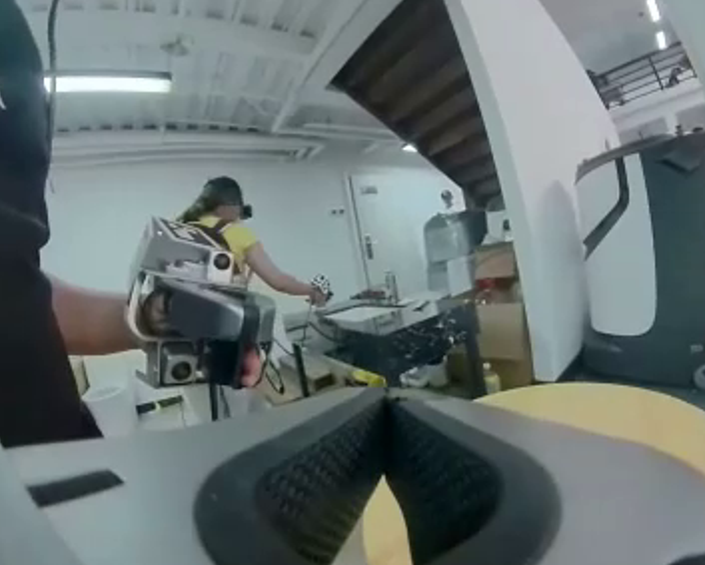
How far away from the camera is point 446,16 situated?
59.74 inches

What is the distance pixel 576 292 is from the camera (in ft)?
4.261

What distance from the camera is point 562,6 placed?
307.3 cm

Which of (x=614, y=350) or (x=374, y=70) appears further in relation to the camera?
(x=374, y=70)

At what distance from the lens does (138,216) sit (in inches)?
114.86

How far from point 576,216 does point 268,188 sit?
10.536 feet

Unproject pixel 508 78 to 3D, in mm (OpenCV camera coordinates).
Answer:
(761, -998, 1169)

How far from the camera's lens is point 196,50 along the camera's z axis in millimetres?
1792

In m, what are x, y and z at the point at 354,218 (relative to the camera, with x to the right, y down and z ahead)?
(0.020, -0.855, 3.994)

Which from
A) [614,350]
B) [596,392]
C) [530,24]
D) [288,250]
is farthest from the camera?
[288,250]

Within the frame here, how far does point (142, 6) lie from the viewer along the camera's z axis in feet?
4.128

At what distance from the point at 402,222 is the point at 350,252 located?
99.2cm

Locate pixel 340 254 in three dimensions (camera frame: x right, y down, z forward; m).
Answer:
(-0.158, -0.357, 3.888)

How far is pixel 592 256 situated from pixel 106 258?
404.6cm

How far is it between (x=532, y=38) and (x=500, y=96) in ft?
3.830

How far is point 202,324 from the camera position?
0.207 m

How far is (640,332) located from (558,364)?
37.8 centimetres

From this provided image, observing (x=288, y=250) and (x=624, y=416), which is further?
(x=288, y=250)

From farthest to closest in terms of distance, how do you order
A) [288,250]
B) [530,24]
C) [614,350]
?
[288,250] → [530,24] → [614,350]

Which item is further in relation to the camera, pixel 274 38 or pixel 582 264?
pixel 274 38

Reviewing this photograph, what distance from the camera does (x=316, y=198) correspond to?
3.785 meters

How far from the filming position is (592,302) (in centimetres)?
118.0

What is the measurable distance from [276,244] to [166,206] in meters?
1.314
